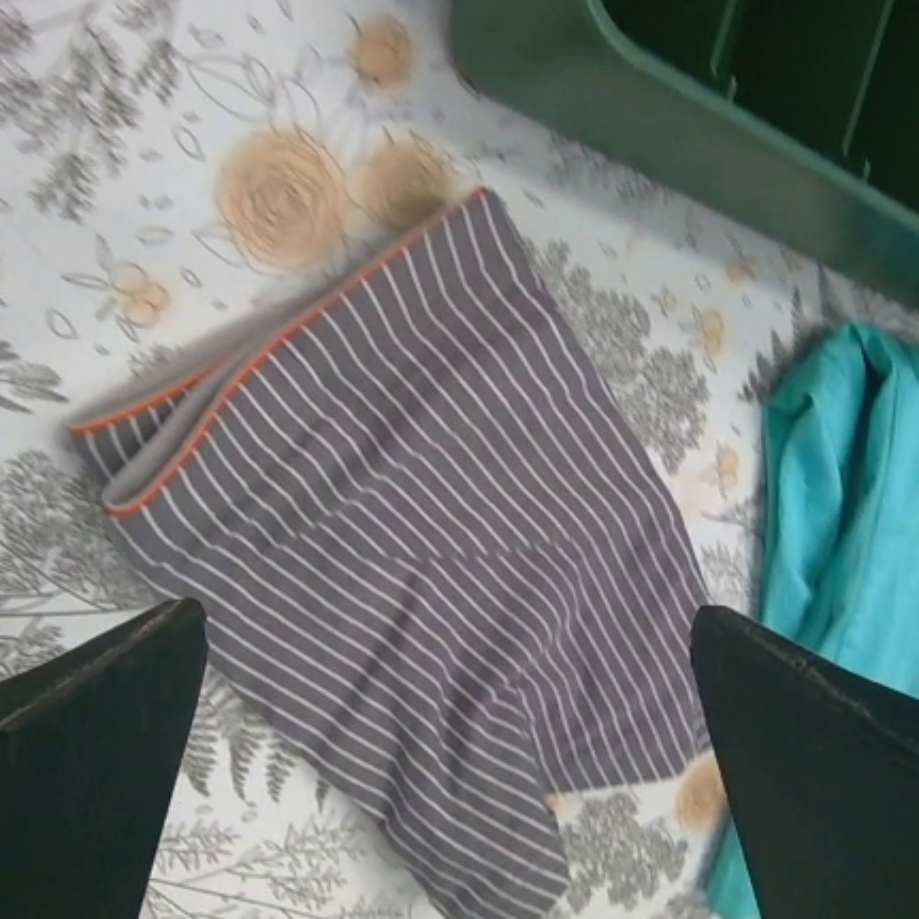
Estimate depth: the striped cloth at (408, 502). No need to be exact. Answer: 28 centimetres from the camera.
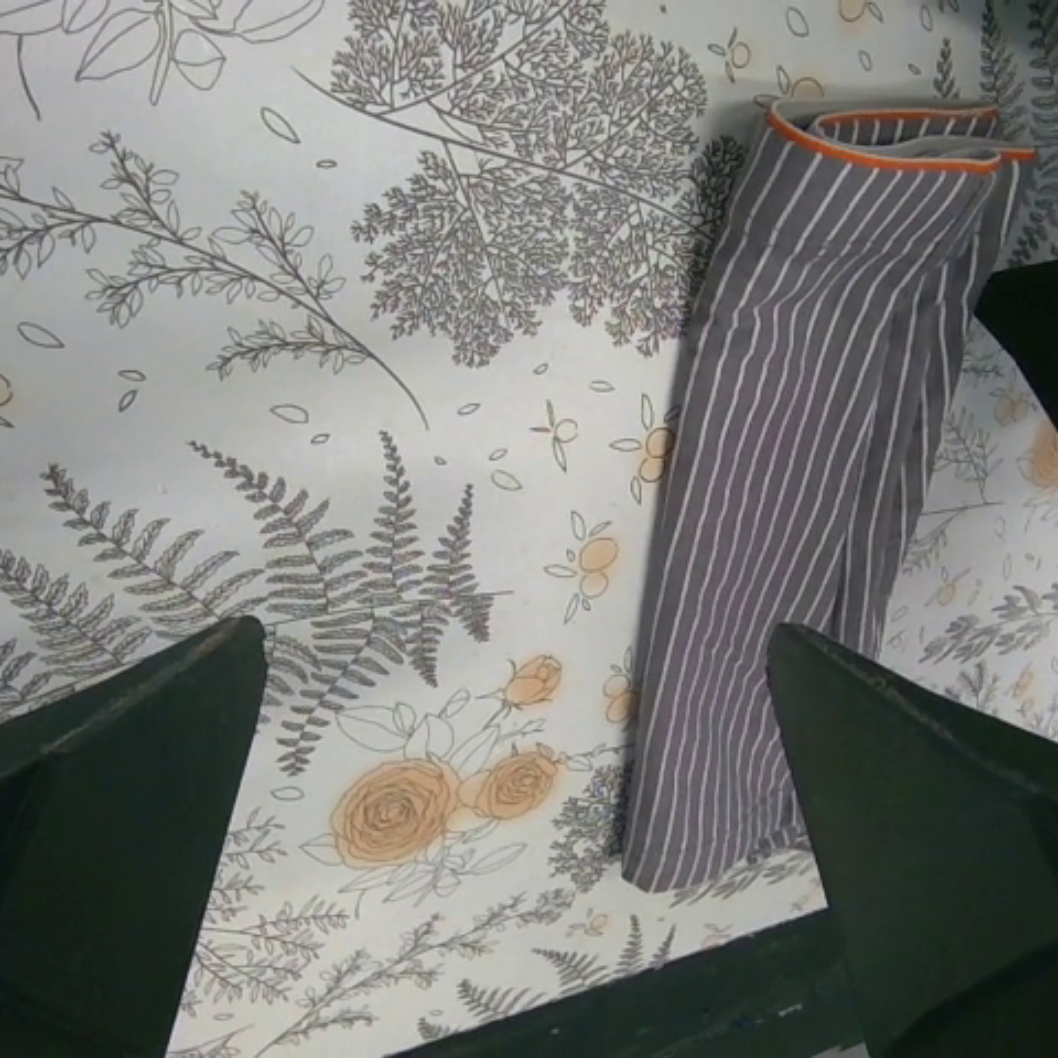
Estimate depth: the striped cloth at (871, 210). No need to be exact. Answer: 21 centimetres from the camera.
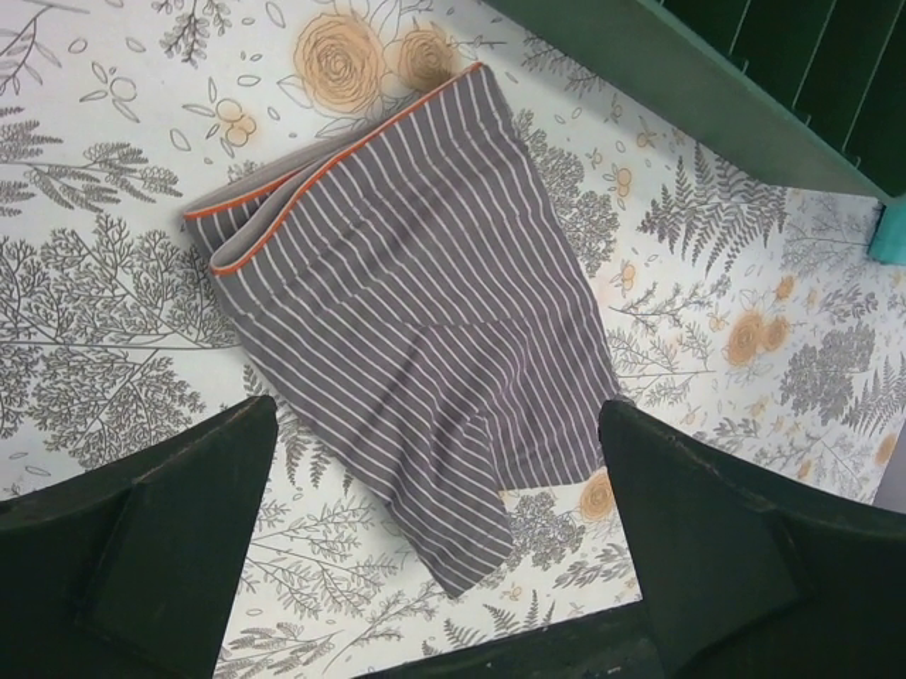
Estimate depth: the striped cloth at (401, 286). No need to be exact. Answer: 27 centimetres from the camera.
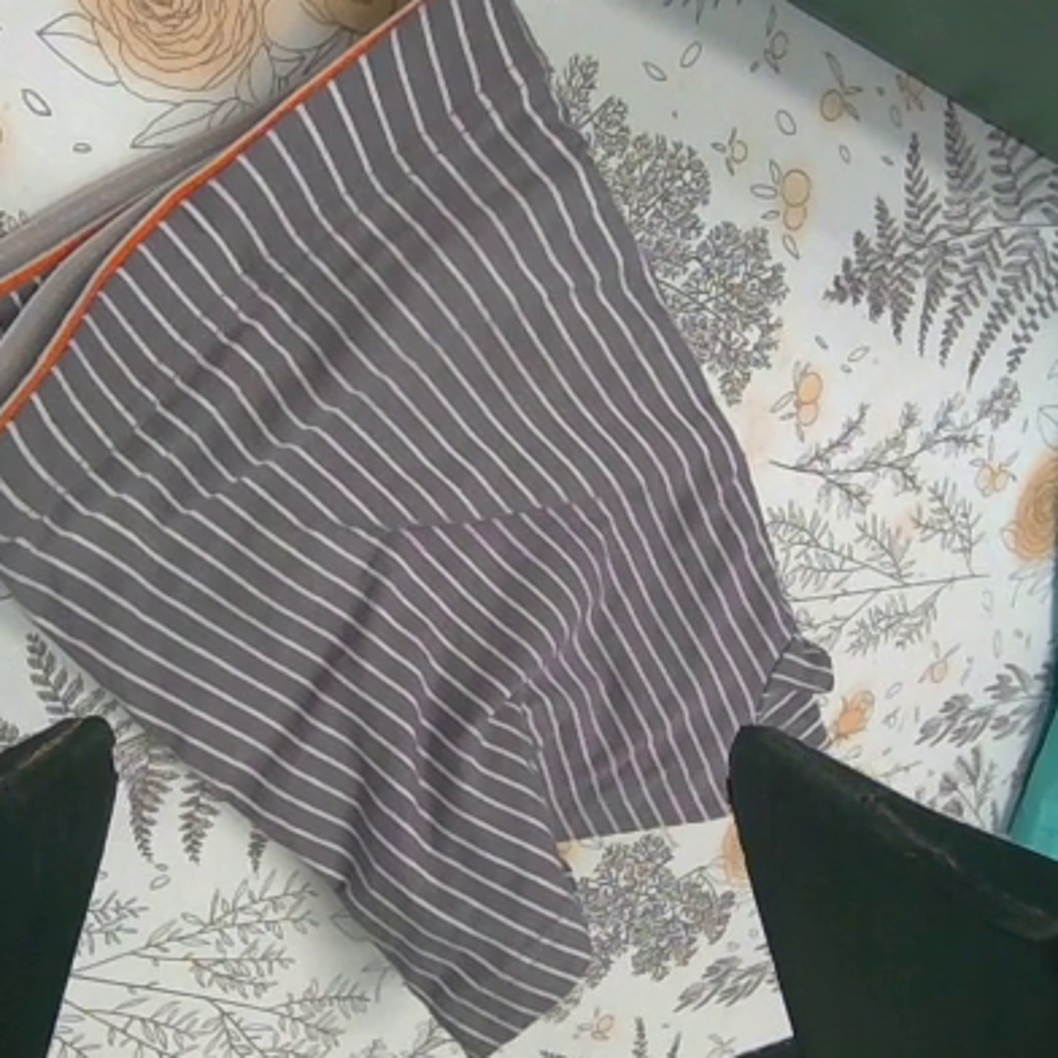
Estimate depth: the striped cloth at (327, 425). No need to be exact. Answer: 24 centimetres from the camera.
